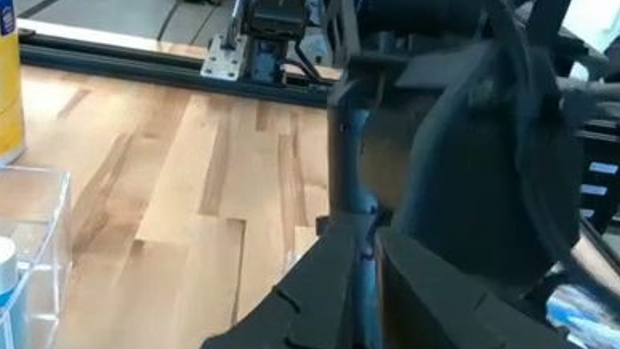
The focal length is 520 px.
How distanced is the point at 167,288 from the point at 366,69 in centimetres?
25.1

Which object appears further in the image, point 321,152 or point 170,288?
point 321,152

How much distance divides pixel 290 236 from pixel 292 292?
0.388 metres

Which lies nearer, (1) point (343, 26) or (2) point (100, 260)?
(1) point (343, 26)

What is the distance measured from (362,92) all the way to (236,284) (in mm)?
233

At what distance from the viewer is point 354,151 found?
0.740ft

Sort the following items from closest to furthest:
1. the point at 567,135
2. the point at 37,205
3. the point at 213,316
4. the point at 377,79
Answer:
the point at 567,135 → the point at 377,79 → the point at 213,316 → the point at 37,205

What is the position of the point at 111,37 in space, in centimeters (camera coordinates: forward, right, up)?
(79.2, -30.5, 21.0)

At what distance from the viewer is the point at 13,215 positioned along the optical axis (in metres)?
0.419

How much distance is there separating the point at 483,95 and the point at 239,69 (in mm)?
596

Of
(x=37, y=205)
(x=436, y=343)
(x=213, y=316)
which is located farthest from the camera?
(x=37, y=205)

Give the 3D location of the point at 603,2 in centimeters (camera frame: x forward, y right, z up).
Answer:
(361.1, 209.8, 123.1)

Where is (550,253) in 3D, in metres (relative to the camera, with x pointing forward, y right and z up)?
(0.170, 0.079, -0.026)

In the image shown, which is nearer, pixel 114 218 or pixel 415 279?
pixel 415 279

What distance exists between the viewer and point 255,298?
1.275 ft

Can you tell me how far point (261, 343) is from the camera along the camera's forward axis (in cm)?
6.2

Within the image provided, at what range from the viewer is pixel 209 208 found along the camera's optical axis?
0.476 m

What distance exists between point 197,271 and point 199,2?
148.23 inches

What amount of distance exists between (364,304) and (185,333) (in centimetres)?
16.5

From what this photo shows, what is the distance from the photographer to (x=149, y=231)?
1.426 ft

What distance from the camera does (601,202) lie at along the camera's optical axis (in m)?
0.812

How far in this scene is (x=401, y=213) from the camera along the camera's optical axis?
0.160 m

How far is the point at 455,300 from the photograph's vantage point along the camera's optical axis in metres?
0.072
